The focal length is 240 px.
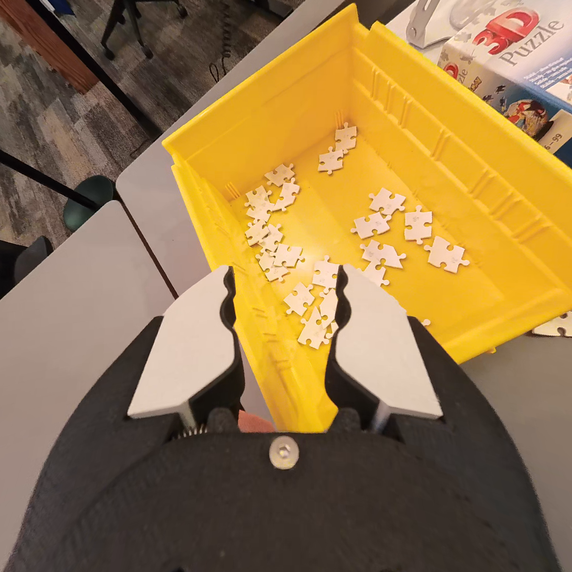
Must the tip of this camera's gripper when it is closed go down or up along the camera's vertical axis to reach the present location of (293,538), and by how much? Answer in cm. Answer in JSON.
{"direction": "down", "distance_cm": 5.1}

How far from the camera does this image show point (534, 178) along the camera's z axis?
0.483ft

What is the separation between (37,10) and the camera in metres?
1.03

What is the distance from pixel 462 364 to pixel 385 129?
23.7 cm

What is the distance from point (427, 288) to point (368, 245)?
7.1cm

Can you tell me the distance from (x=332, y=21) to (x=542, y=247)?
0.823 feet

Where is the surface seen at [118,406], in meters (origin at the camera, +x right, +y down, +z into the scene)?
(-0.043, 0.031, 0.061)

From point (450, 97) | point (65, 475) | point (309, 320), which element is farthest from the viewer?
point (309, 320)

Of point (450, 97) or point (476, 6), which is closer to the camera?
point (450, 97)

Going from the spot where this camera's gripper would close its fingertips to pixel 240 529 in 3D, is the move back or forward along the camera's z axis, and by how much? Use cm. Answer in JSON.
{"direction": "back", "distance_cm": 10.3}

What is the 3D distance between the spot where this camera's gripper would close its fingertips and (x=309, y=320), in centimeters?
12.1

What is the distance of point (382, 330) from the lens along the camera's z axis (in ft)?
0.27

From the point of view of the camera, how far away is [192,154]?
0.825 feet

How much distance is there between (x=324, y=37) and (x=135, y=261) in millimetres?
351

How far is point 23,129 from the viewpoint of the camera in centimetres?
196.0

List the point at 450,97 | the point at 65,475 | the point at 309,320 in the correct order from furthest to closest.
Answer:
the point at 309,320
the point at 450,97
the point at 65,475

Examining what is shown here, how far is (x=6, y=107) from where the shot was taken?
7.016 feet

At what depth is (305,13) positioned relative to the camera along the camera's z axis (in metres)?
0.38

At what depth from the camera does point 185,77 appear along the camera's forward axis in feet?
5.03

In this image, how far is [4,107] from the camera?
2.15 metres

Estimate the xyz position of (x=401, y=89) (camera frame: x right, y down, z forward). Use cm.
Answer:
(9.8, -16.8, 20.5)

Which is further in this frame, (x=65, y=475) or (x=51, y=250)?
(x=51, y=250)

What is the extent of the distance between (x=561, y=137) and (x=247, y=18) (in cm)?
208.5

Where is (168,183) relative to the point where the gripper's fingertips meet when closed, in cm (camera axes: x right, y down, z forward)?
(-18.1, -14.6, 22.5)

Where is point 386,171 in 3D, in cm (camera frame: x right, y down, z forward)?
(11.3, -12.9, 27.0)

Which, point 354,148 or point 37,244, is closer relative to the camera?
point 354,148

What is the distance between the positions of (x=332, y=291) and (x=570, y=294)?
0.17m
